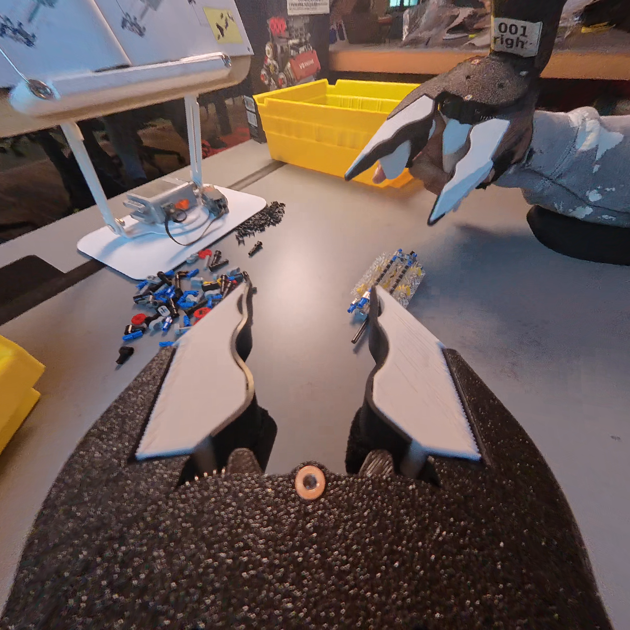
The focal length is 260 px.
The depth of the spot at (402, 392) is 7.6 cm.
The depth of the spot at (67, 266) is 32.2 cm.
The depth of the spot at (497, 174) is 24.2 cm.
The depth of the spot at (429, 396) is 7.5 cm.
